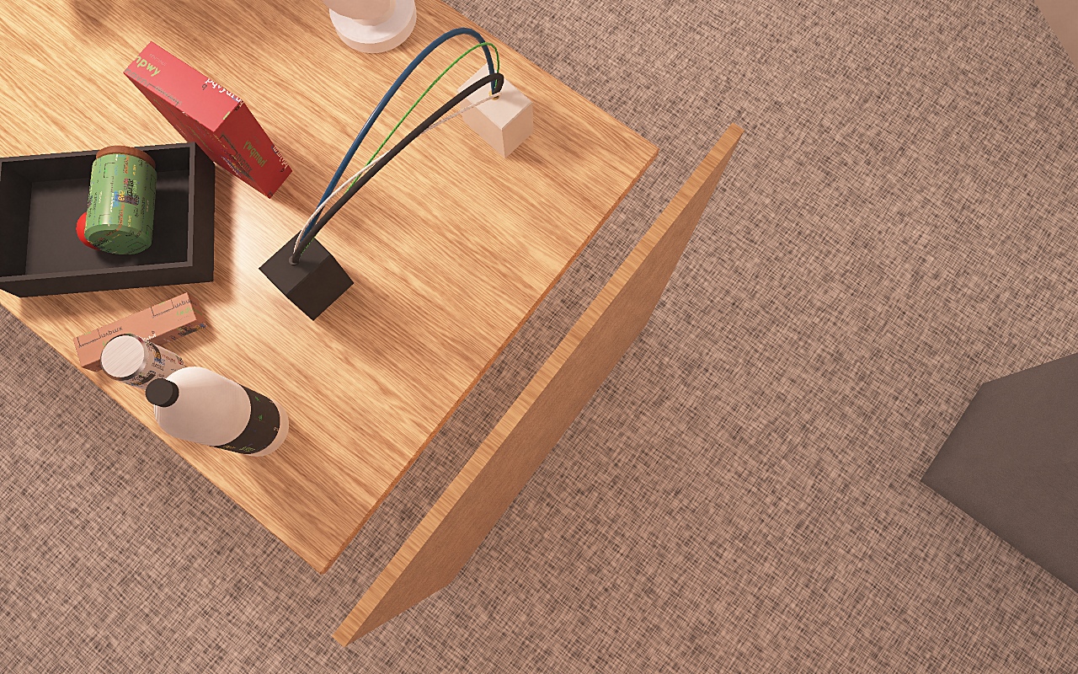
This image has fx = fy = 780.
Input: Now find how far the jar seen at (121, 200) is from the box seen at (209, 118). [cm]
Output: It's about 19.8 cm.
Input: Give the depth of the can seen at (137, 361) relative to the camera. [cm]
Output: 105.9 cm or so.
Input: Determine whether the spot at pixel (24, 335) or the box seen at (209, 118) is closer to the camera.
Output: The box seen at (209, 118) is closest.
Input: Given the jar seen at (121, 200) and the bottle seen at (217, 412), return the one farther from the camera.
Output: The jar lies farther out.
